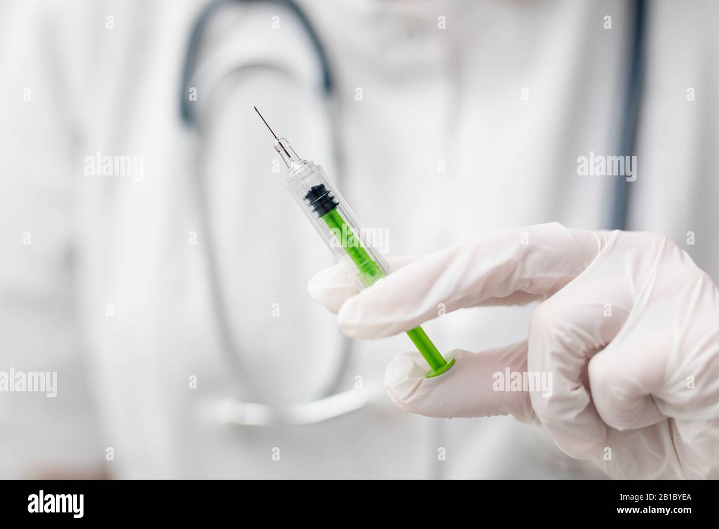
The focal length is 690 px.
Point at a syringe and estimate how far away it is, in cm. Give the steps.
Pixel: (345, 236)
Endpoints: (254, 109), (442, 372)
Apparent size = √((442 − 254)² + (372 − 109)²) = 323 px
Physical size ≈ 10.5 cm
Distance = focal length × physical size ÷ apparent size = 690 × 10.5 ÷ 323 = 22.4 cm
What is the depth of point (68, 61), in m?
0.315
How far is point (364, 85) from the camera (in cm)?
30.7
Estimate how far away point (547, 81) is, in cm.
29.6
